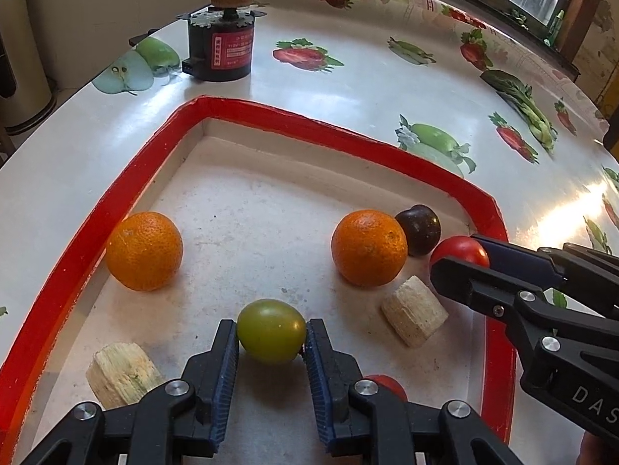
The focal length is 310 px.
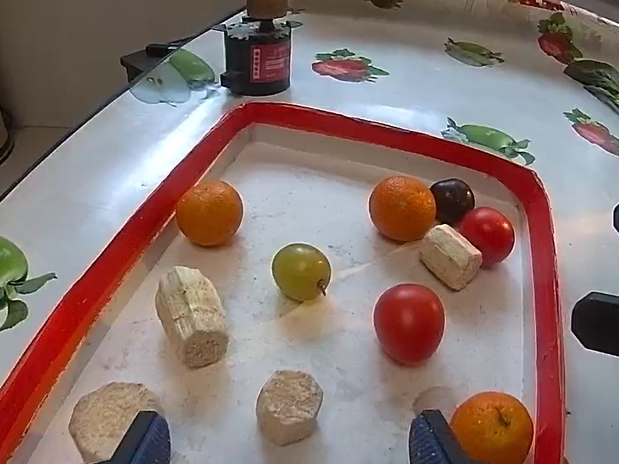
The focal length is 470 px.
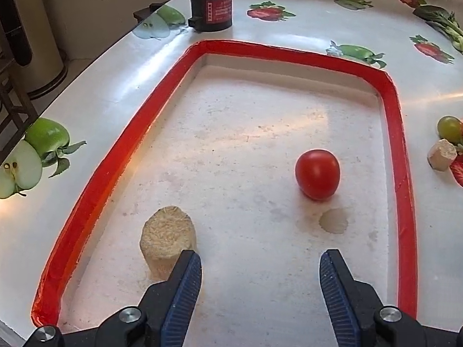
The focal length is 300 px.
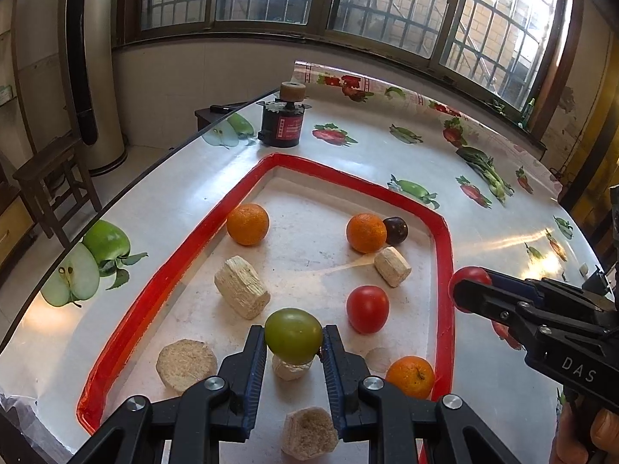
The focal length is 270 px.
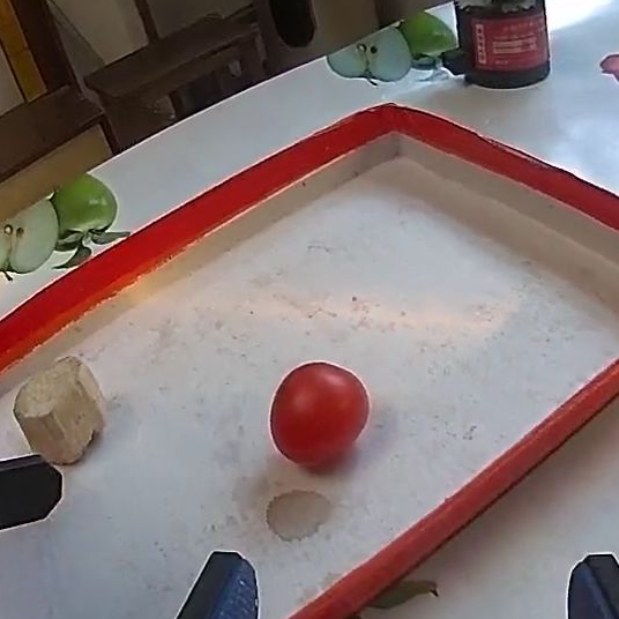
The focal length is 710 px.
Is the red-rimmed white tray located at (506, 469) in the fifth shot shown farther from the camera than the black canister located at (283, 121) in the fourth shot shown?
No
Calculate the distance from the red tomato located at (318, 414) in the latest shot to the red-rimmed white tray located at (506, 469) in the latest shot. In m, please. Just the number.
0.064
